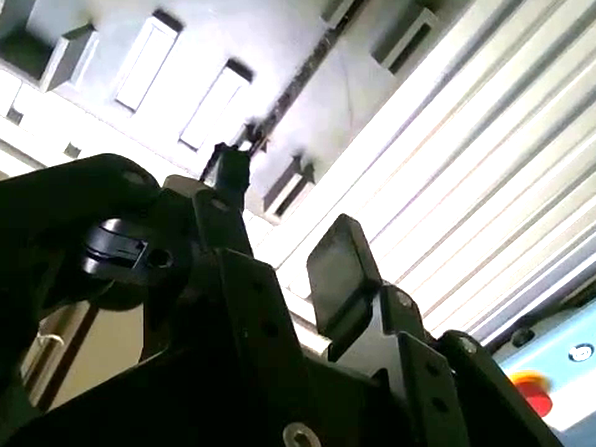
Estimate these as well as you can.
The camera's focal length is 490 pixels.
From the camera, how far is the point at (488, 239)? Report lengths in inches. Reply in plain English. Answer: 14 in, roughly.
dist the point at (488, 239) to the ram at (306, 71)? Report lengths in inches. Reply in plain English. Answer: Around 7 in, point to point.
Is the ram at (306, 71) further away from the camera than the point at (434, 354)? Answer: Yep.
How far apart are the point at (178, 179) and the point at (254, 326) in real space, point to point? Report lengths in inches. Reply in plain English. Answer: Around 2 in.
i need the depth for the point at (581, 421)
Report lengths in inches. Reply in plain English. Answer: That's 16 in.
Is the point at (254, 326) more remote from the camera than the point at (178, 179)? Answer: Nope.
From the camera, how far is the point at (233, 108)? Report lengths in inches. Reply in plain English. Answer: The point at (233, 108) sits about 11 in away.
